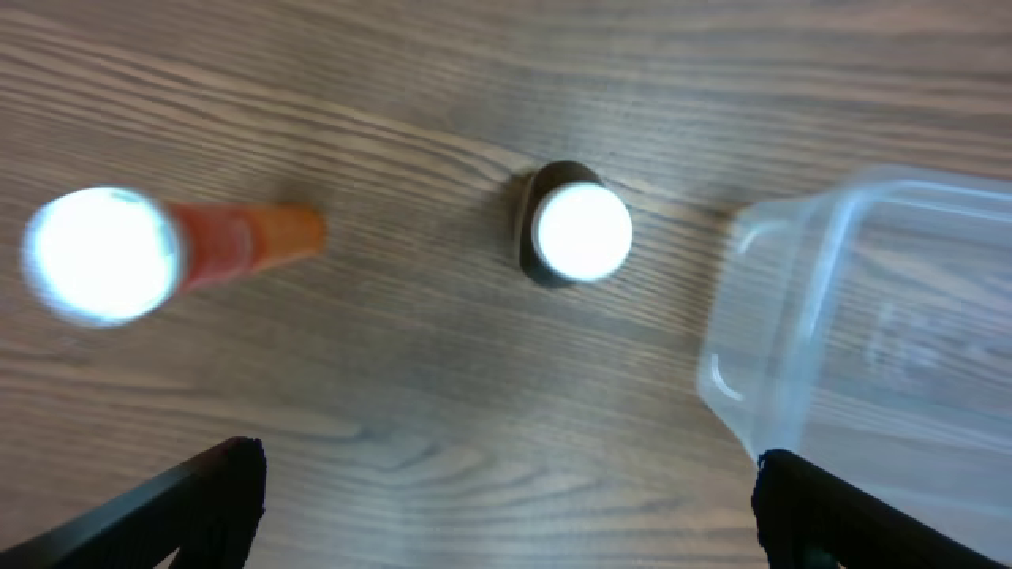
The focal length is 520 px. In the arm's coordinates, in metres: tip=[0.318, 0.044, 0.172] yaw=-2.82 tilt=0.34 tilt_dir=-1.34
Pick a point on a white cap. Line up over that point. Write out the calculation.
White cap: at (581, 228)
Where the gripper would land: (496, 309)
Offset right in the image ≈ 0.025 m
Offset up in the image ≈ 0.043 m
Image right, in the arm's axes = (cos(yaw), sin(yaw)) = (cos(-2.82), sin(-2.82)) = (-0.949, -0.316)
Image up, in the arm's axes = (-sin(yaw), cos(yaw)) = (0.316, -0.949)
Move = offset right · image right + offset up · image up = 0.025 · (-0.949, -0.316) + 0.043 · (0.316, -0.949) = (-0.010, -0.049) m
New position = tip + move = (0.318, 0.044) + (-0.010, -0.049) = (0.308, -0.005) m
Length of the move = √((-0.010)² + (-0.049)²) = 0.050 m
Lined up before the move (within 0.02 m)? 0.050 ≥ 0.02, so no
